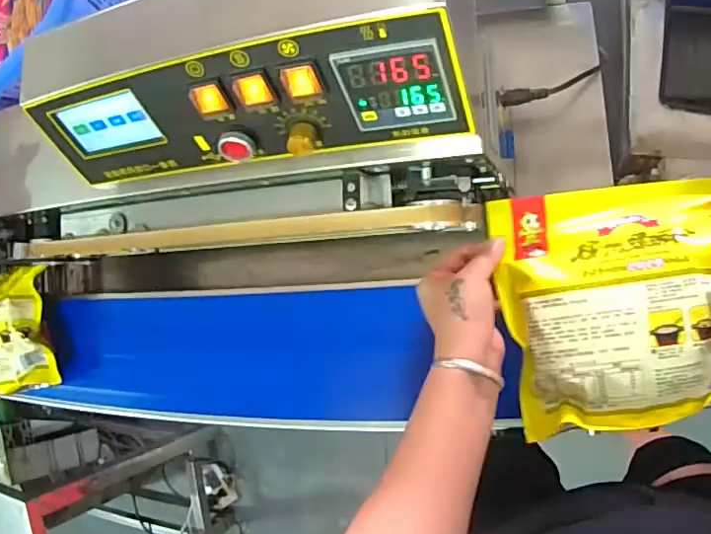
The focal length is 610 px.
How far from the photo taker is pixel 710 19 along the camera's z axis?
0.59 m

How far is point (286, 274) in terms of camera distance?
82.6 centimetres

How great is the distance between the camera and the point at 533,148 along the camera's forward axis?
0.70m

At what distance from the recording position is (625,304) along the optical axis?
44.6 centimetres

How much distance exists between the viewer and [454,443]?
1.418 feet

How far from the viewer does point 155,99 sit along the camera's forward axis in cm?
44.9

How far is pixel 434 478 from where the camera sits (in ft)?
1.36

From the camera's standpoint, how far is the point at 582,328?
459 mm

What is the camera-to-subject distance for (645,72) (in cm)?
62.0
